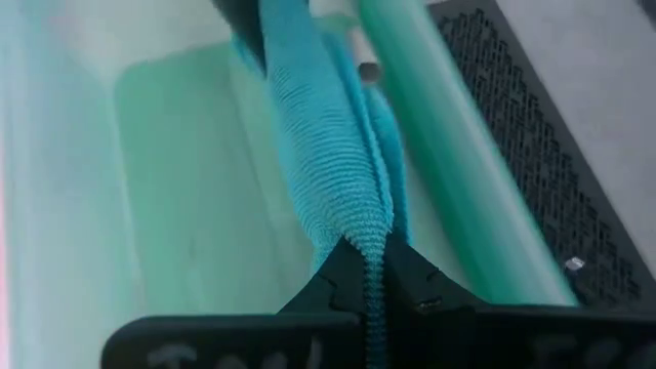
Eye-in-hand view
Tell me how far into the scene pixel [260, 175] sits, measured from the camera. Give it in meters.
Around 0.202 m.
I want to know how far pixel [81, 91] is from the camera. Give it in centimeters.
Somewhere near 21.8 cm.
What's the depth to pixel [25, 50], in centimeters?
Roughly 22.7 cm.
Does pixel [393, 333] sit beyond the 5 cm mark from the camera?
yes
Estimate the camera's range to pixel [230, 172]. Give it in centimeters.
Maybe 20.2 cm.
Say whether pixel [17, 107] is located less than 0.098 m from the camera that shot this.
no
